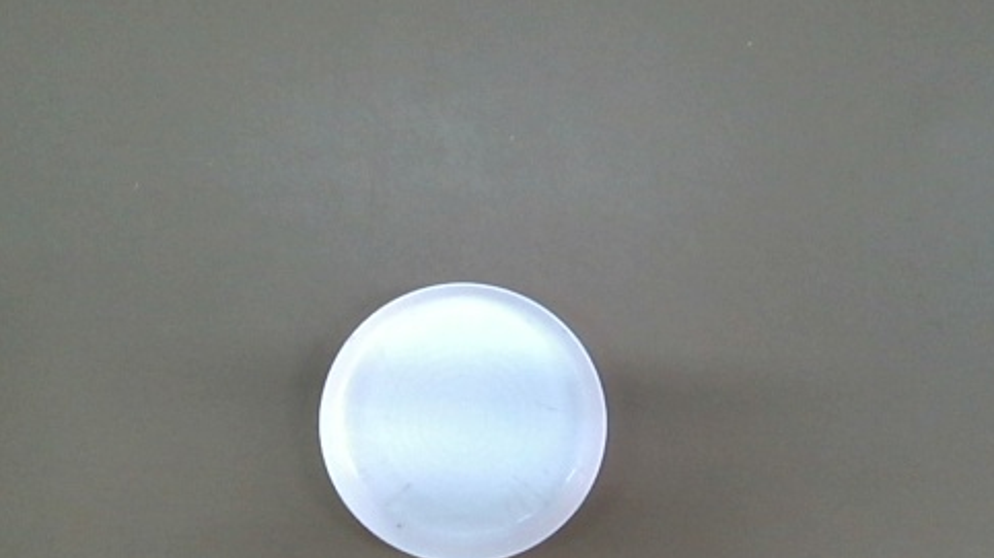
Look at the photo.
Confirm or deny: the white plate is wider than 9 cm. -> Yep
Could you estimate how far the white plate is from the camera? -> Roughly 52.6 cm
